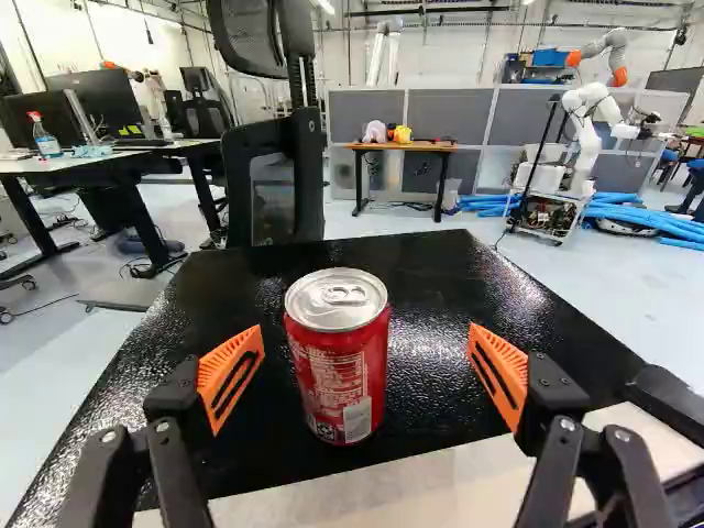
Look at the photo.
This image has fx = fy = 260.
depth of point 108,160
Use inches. ~50.8in
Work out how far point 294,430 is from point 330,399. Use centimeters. ~6.0cm
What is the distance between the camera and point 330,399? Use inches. ~5.8in
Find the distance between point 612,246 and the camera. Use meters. ~2.320m
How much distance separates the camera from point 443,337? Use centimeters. ~25.8cm
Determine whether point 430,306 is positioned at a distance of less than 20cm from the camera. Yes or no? no
